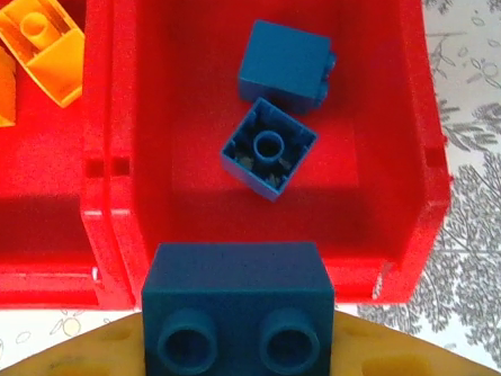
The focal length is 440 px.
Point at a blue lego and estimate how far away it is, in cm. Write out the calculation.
Location: (240, 314)
Edges: (144, 340), (331, 340)
Size in the image = 331 - 144 = 187 px
Actual size: about 2.9 cm
Depth = focal length * actual size / size in the image = 440 * 2.9 / 187 = 6.8 cm
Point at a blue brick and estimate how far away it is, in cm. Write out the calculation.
Location: (287, 63)
Edges: (244, 57), (327, 79)
Size in the image = sqrt((327 - 244)^2 + (79 - 57)^2) = 86 px
Actual size: about 4.1 cm
Depth = focal length * actual size / size in the image = 440 * 4.1 / 86 = 21.0 cm
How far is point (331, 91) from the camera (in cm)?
23.9
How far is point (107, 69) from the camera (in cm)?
16.5
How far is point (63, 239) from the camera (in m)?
0.230
